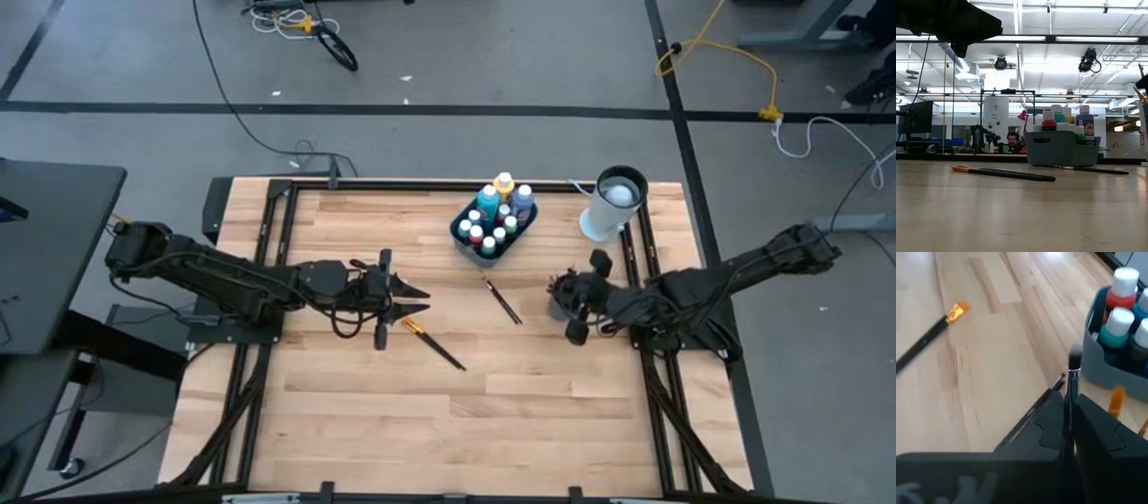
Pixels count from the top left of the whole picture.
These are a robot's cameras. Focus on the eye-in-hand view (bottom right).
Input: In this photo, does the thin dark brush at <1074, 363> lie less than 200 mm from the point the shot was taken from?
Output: yes
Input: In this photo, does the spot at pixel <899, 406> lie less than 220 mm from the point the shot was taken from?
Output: no
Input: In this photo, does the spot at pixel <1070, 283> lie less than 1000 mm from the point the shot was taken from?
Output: yes
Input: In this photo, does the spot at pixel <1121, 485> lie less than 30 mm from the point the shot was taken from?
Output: no
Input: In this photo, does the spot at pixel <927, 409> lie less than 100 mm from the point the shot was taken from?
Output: no
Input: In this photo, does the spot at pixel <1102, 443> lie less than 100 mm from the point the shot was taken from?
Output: yes
